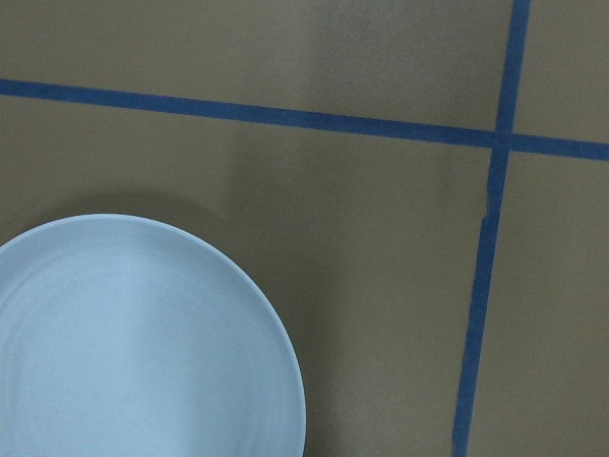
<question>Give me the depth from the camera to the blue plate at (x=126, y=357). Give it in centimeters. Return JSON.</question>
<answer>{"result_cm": 29.1}</answer>
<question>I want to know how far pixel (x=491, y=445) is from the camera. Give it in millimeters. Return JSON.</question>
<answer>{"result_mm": 280}</answer>
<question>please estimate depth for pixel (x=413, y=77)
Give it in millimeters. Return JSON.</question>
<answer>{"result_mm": 280}</answer>
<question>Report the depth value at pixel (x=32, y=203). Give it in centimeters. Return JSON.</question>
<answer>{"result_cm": 30.2}</answer>
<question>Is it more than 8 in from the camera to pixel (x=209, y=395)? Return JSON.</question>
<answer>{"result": true}</answer>
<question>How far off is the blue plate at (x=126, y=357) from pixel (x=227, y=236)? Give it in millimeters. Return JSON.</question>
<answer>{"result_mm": 97}</answer>
